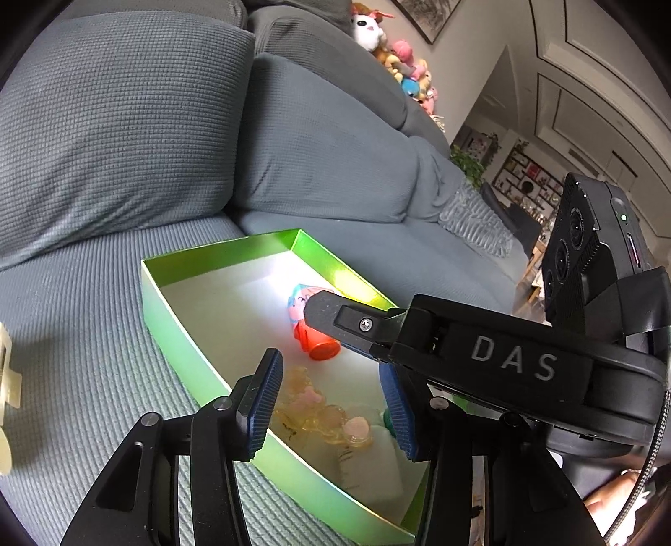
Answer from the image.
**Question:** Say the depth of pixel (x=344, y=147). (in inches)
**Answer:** 21.1

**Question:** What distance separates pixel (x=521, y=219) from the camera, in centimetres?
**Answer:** 222.6

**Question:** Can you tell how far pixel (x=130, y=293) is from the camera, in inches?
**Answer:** 8.5

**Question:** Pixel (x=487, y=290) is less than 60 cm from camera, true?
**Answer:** No

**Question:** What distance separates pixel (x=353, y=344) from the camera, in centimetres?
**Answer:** 9.7

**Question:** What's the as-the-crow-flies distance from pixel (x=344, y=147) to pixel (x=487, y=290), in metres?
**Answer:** 0.673

